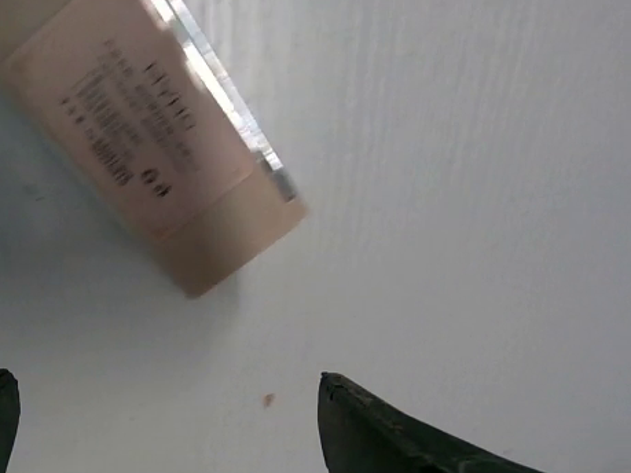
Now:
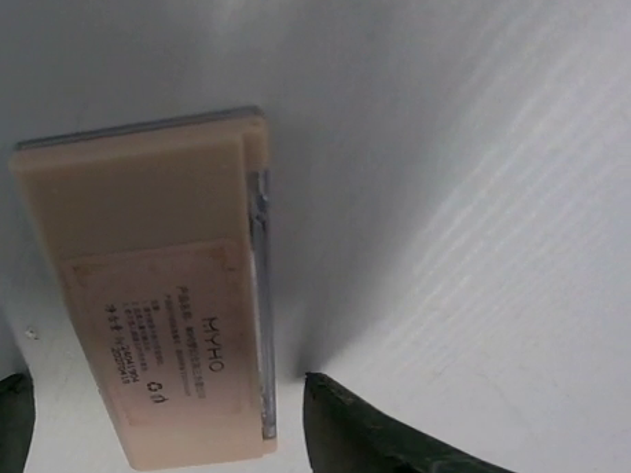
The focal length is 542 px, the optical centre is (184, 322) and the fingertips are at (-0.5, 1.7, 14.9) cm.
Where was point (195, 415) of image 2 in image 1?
[205, 196]
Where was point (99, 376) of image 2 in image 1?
[98, 188]
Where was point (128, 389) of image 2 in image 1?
[130, 192]
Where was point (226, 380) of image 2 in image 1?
[205, 134]
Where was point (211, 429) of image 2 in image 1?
[228, 207]
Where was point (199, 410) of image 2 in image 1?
[204, 188]
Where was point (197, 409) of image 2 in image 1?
[201, 186]
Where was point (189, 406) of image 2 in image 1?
[192, 187]
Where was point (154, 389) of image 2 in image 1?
[151, 180]
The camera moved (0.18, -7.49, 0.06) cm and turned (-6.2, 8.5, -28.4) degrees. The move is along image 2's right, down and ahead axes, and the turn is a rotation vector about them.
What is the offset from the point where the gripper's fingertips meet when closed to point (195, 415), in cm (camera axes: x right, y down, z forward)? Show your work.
Match in image 1: (205, 196)
Lens distortion: small
Without the rotation = (205, 196) rotated by (6.2, -8.5, 28.4) degrees = (201, 142)
Parallax in y = 142 - 415 = -273 px
Pixels from centre = 142 - 322 = -180 px
Depth = (focal length * move down - pixels from centre * move ahead) / parallax = (542 * (-7.49) - (-180) * 0.06) / (-273) = (-4059.58 - (-10.8)) / (-273) = -4048.78 / (-273) = 14.8 cm
Right of the camera = (x - centre x) * depth / focal length = (195 - 184) * 14.8 / 542 = 0.3 cm
Down from the camera = (y - centre y) * depth / focal length = (415 - 322) * 14.8 / 542 = 2.5 cm
Offset = (right, down, depth) - fingertips = (0.3, 2.5, 14.8) - (-0.5, 1.7, 14.9) = (0.8, 0.8, -0.1) cm
Between the fingers? yes
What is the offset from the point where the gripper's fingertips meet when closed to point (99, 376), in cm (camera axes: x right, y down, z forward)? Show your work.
Match in image 1: (98, 188)
Lens distortion: small
Without the rotation = (98, 188) rotated by (6.2, -8.5, 28.4) degrees = (107, 75)
Parallax in y = 75 - 376 = -301 px
Pixels from centre = 75 - 322 = -247 px
Depth = (focal length * move down - pixels from centre * move ahead) / parallax = (542 * (-7.49) - (-247) * 0.06) / (-301) = (-4059.58 - (-14.82)) / (-301) = -4044.76 / (-301) = 13.4 cm
Right of the camera = (x - centre x) * depth / focal length = (99 - 184) * 13.4 / 542 = -2.1 cm
Down from the camera = (y - centre y) * depth / focal length = (376 - 322) * 13.4 / 542 = 1.3 cm
Offset = (right, down, depth) - fingertips = (-2.1, 1.3, 13.4) - (-0.5, 1.7, 14.9) = (-1.6, -0.4, -1.5) cm
Between the fingers? maybe
